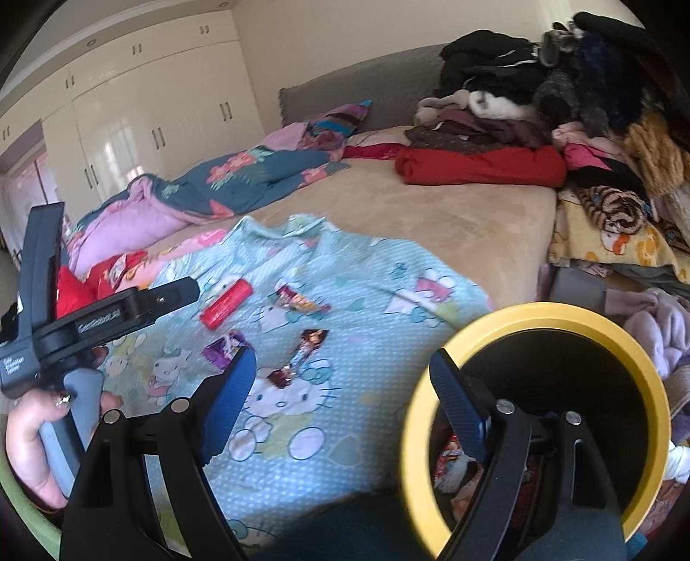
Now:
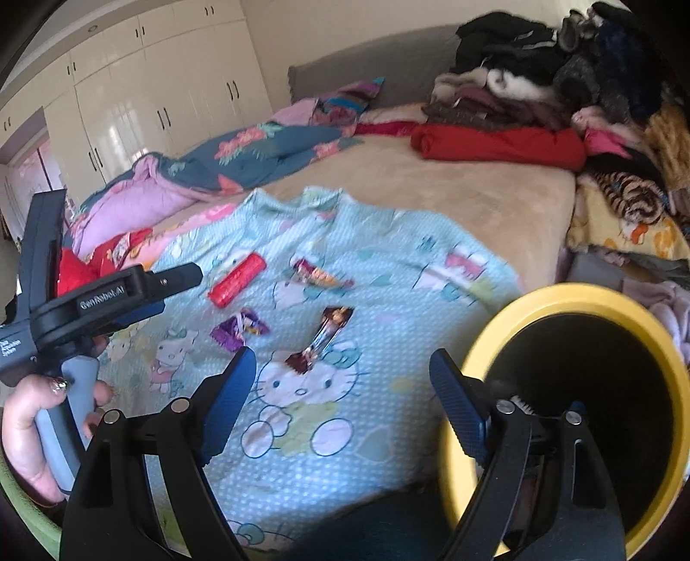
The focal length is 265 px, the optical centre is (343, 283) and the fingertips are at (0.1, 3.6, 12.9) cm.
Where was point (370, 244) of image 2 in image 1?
[347, 270]
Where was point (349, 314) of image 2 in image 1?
[324, 336]
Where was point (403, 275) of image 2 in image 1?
[376, 300]
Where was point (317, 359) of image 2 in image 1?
[295, 375]
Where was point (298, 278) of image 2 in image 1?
[281, 303]
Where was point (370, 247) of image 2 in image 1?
[347, 274]
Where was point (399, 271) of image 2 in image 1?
[372, 296]
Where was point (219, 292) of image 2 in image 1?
[210, 315]
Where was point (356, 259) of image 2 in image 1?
[334, 285]
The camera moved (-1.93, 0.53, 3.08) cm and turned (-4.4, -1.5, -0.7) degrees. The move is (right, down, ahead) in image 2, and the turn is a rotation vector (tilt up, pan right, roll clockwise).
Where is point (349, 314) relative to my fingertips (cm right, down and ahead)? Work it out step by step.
Same point in image 1: (324, 336)
Lens distortion: small
With the camera's turn undone = (324, 336) rotated by (4.4, 1.5, 0.7) degrees = (331, 315)
Parallax in x = 331 - 349 = -18 px
Pixels from centre = 331 - 343 = -12 px
Depth = (focal length * move right - pixels from centre * move ahead) / parallax = (265 * (-1.93) - (-12) * 3.08) / (-18) = (-511.45 - (-36.96)) / (-18) = -474.49 / (-18) = 26.4 cm
Right of the camera = (x - centre x) * depth / focal length = (349 - 343) * 26.4 / 265 = 0.6 cm
Down from the camera = (y - centre y) * depth / focal length = (314 - 283) * 26.4 / 265 = 3.1 cm
Offset = (right, down, depth) - fingertips = (0.6, 3.1, 26.4) - (0.1, 3.6, 12.9) = (0.5, -0.5, 13.5) cm
Would the fingertips close on that exact spot? no
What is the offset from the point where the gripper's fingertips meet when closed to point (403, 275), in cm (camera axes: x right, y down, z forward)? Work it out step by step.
Same point in image 1: (376, 300)
Lens distortion: too large to triangulate
Estimated depth ~ 29.3 cm
Right of the camera ~ 6.8 cm
Down from the camera ~ -0.8 cm
Offset = (right, down, depth) - fingertips = (6.8, -0.8, 29.3) - (0.1, 3.6, 12.9) = (6.7, -4.4, 16.4) cm
Would the fingertips close on that exact spot? no
